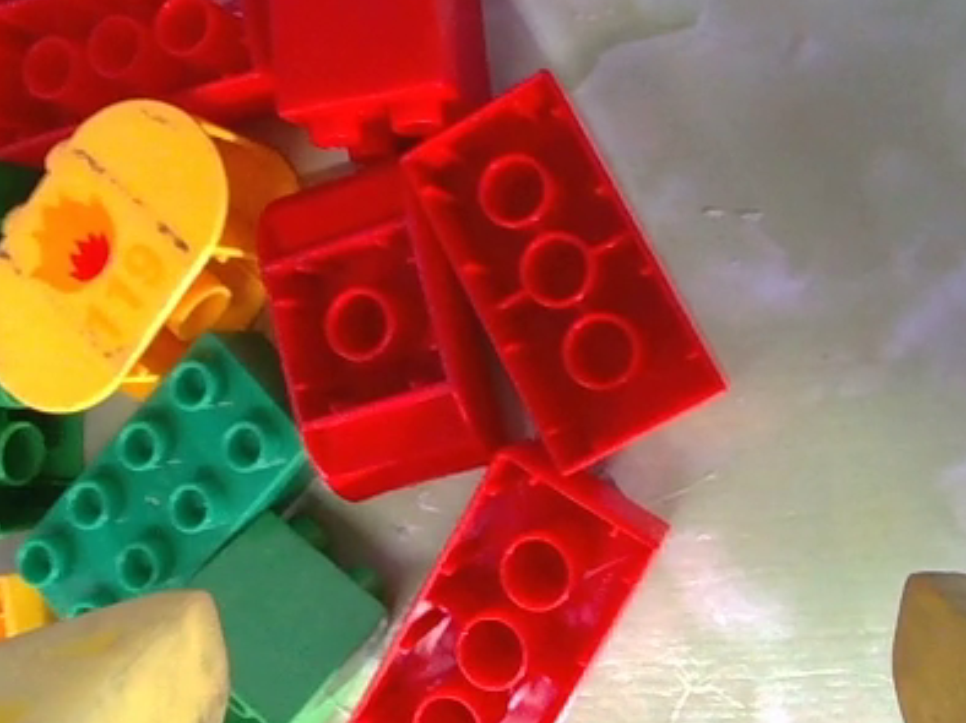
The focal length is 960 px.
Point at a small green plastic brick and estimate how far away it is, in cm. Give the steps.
Position in the image: (209, 452)
Opposite edges: (118, 434), (224, 540)
Apparent size = √((224 - 118)² + (540 - 434)²) = 150 px
Physical size ≈ 2.9 cm
Depth = focal length · physical size / apparent size = 960 · 2.9 / 150 = 18.6 cm
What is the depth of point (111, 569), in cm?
18.4
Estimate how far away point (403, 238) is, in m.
0.174
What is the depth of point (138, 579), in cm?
18.0
